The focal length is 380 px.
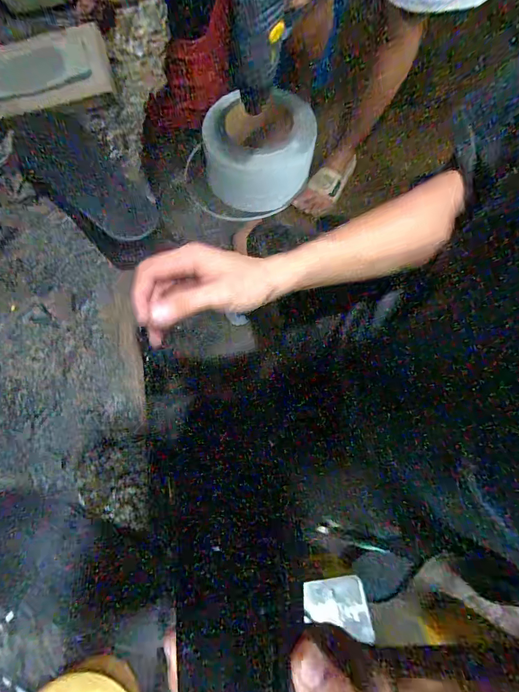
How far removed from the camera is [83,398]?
0.425 metres

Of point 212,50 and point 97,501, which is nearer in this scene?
point 97,501

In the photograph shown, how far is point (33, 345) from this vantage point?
43.9cm

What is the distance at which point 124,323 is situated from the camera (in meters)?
0.461

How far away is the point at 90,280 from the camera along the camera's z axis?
47.1cm

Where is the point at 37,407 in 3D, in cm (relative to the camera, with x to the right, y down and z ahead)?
(-26.2, 7.3, 41.9)

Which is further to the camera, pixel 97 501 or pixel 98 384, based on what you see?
pixel 98 384

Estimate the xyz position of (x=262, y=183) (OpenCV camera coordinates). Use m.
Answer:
(0.000, -0.474, 1.095)

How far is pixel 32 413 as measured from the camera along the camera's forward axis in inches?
16.38

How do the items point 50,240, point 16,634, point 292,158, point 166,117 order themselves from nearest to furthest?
1. point 16,634
2. point 50,240
3. point 166,117
4. point 292,158

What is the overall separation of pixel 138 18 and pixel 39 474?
2.029 ft

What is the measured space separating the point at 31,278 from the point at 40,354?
10.3 cm

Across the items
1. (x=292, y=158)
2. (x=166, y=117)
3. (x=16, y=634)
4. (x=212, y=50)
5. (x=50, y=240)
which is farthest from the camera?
(x=292, y=158)

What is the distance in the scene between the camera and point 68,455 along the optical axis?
15.86 inches

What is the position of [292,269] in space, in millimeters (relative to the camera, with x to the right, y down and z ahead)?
(28, -73, 362)

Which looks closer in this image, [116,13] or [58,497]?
[58,497]

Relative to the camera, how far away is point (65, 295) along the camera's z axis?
462 millimetres

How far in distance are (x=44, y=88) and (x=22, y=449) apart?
1.595ft

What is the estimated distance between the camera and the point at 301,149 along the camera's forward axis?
3.398ft

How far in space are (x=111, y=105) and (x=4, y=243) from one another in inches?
10.85

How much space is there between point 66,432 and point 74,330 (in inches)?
4.89

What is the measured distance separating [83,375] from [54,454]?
93 mm

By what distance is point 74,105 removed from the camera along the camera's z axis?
517 mm
